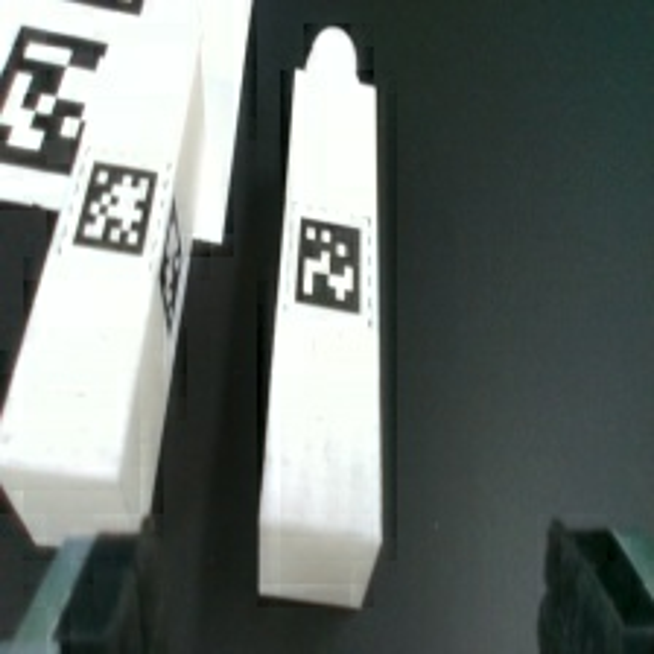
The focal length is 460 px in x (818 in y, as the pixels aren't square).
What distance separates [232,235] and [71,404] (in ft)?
0.247

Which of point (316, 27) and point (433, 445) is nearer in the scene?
point (433, 445)

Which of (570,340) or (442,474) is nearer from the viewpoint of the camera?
(442,474)

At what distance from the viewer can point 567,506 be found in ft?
0.515

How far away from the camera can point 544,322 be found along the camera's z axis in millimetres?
183

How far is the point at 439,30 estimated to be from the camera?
243 mm

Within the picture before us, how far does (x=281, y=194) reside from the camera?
19.0cm

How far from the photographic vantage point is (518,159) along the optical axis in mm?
216

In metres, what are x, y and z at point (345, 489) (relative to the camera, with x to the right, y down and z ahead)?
(0.004, 0.023, 0.115)

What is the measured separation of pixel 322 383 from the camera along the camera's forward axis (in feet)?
0.410

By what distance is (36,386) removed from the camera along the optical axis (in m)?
0.117

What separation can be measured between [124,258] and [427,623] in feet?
0.353

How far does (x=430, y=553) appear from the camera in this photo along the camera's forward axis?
14.5 centimetres

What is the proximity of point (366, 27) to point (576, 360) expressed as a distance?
0.134m

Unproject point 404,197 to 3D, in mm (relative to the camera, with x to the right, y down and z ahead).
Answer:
(31, -30, 198)

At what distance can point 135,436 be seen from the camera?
4.84 inches

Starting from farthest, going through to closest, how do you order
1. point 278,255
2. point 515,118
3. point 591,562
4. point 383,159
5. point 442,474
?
point 515,118
point 383,159
point 278,255
point 442,474
point 591,562

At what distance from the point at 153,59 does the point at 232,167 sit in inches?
1.54

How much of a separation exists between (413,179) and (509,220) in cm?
4.3

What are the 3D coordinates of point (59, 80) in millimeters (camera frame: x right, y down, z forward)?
(-116, -58, 197)

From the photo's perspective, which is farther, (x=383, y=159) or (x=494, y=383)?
(x=383, y=159)

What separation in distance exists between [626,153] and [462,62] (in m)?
0.083

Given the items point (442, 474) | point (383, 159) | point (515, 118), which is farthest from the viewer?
point (515, 118)
